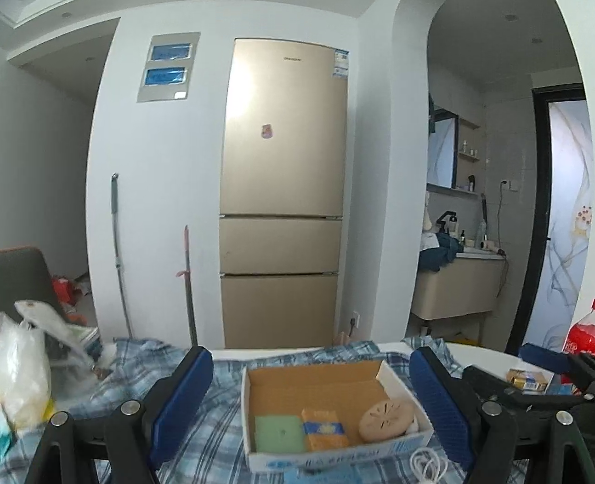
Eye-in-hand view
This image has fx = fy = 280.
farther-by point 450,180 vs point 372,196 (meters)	0.41
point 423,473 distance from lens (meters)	0.23
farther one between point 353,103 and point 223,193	point 353,103
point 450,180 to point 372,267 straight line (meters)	1.06
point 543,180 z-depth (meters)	1.39
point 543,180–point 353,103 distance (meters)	1.45
